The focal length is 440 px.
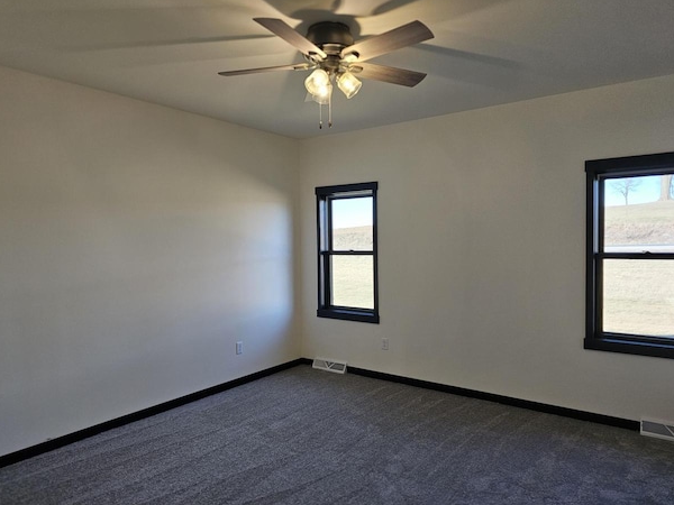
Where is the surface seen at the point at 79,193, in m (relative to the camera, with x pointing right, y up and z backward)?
(-1.95, 0.45, -3.32)

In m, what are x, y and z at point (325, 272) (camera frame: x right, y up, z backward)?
(-0.14, -0.23, -5.28)

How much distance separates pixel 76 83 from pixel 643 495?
15.1 ft

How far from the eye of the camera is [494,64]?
10.00 ft

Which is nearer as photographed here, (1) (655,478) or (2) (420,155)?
(1) (655,478)

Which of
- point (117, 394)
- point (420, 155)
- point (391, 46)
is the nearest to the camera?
point (391, 46)

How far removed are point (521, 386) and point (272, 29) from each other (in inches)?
138

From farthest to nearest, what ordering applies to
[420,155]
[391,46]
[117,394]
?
1. [420,155]
2. [117,394]
3. [391,46]

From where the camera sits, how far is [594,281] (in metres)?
3.61

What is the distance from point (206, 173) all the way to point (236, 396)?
7.11ft

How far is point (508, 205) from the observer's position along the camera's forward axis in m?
3.98

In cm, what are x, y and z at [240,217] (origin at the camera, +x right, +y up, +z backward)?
(-100, 37, -461)

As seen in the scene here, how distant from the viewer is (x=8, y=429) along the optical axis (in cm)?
294

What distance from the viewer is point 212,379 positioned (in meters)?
4.31

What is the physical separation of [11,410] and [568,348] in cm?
421

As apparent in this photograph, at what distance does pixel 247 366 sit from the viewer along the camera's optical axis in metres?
4.68

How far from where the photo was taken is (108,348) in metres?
3.49

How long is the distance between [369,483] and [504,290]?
2132 mm

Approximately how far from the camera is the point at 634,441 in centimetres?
327

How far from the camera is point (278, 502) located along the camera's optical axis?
8.32 feet

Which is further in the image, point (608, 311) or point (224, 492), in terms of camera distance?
point (608, 311)

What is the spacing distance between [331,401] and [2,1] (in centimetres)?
363

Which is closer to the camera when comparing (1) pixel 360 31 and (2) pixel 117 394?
(1) pixel 360 31
